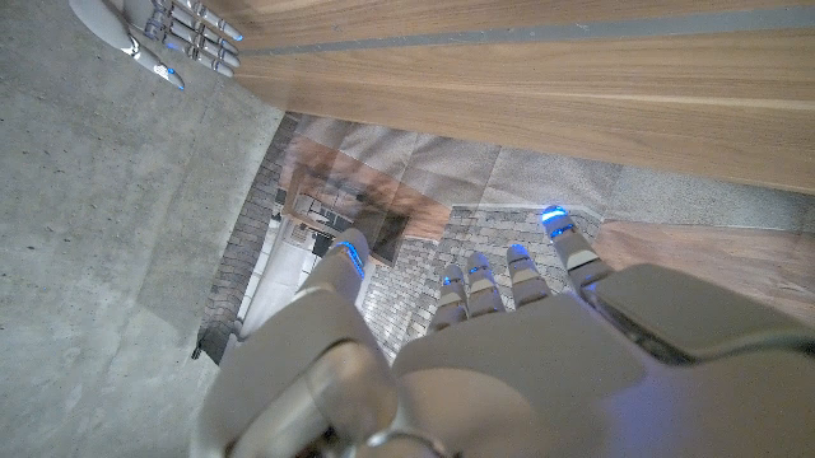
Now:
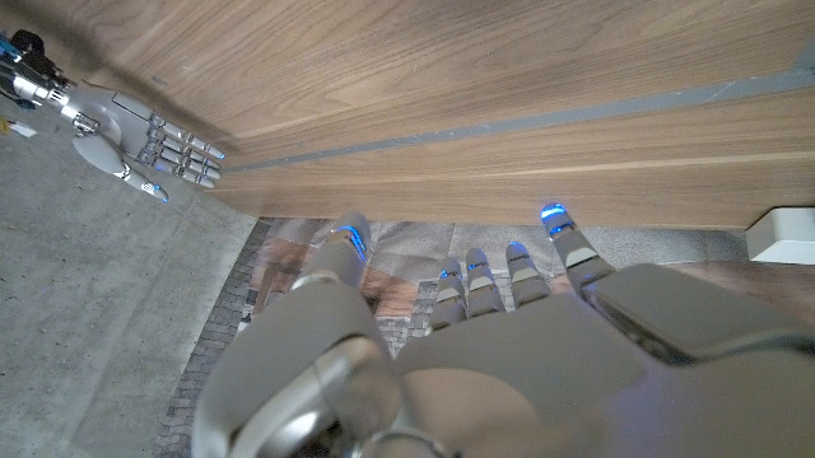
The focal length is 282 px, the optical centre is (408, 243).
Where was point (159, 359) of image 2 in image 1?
[200, 243]
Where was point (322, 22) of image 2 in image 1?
out of view
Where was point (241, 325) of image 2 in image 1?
[272, 223]
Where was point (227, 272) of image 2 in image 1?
[256, 168]
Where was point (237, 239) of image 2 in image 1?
[264, 134]
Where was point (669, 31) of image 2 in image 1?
out of view
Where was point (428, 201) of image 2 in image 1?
[478, 117]
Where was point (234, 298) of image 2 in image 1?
[264, 195]
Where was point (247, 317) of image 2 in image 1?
[277, 216]
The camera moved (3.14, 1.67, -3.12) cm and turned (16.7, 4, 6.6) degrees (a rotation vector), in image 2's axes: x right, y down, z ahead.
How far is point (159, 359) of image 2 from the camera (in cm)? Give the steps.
Same point in image 1: (200, 243)
Lens distortion: small, but non-square pixels can throw off triangulation
Depth ≈ 88.0 cm
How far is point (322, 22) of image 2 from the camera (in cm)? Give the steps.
Same point in image 1: out of view, so can't triangulate
Depth ≈ 30.0 cm
